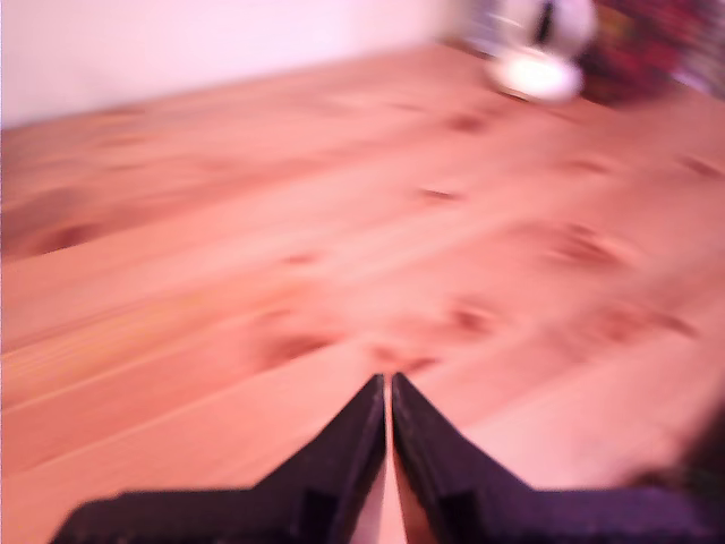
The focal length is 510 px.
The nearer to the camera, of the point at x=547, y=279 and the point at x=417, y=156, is the point at x=547, y=279.
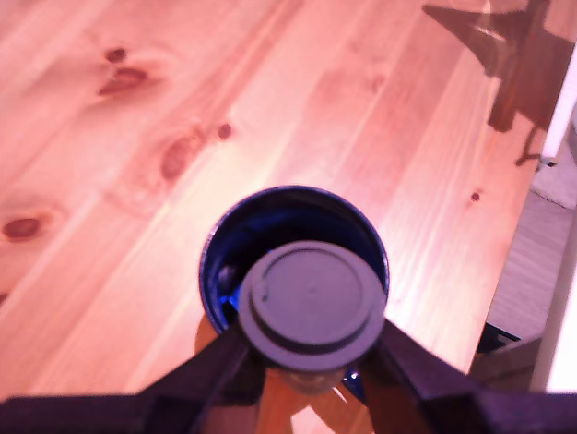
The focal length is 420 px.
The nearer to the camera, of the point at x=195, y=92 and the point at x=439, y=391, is the point at x=439, y=391.
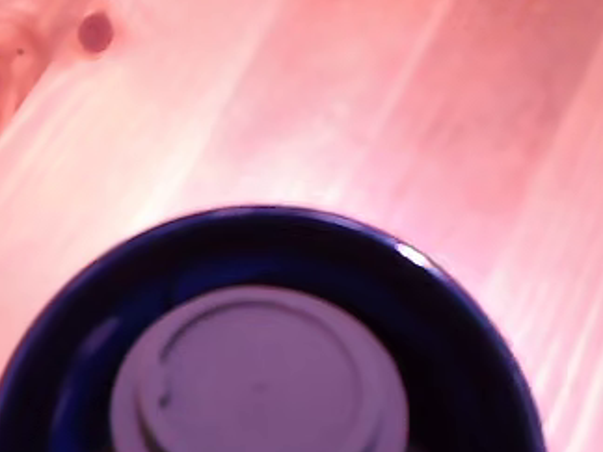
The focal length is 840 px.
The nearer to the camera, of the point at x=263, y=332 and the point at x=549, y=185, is the point at x=263, y=332.
